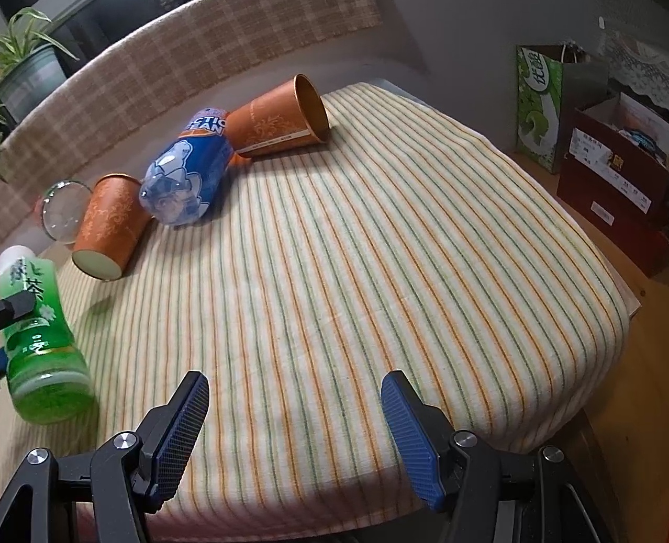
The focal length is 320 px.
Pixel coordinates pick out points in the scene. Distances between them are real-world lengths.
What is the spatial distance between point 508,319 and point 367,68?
0.433 metres

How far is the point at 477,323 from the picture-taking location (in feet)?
0.489

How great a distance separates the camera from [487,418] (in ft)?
0.399

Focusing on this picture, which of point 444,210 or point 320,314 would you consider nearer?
point 320,314

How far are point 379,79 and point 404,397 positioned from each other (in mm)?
415

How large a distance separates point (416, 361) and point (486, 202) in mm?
120

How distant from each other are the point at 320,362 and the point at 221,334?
0.217ft

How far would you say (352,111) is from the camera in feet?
1.070

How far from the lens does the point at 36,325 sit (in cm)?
13.9

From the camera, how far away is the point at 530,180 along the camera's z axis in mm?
193

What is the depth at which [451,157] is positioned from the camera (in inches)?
9.18

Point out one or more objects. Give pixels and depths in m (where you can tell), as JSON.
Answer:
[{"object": "striped tablecloth", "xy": [353, 258], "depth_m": 0.195}, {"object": "green bag", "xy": [543, 101]}, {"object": "green bottle", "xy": [41, 332], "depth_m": 0.139}, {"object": "blue bottle cup", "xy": [188, 176], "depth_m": 0.229}]

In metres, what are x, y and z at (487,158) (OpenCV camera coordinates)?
(0.120, -0.088, 0.220)

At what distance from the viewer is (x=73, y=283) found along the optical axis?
270mm

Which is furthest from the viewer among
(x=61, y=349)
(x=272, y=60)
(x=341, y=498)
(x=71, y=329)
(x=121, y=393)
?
(x=272, y=60)

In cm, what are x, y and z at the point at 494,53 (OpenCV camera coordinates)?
(31.0, -40.3, 44.1)

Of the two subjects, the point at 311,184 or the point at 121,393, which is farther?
the point at 311,184

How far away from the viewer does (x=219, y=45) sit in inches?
12.89
